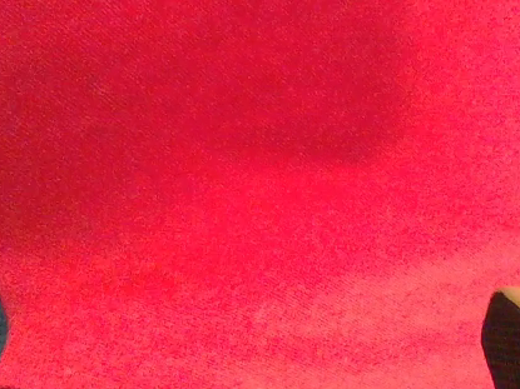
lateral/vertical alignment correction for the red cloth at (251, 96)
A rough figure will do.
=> To face the red cloth head-on, the hand should translate 0 centimeters to the right and 3 centimeters up.
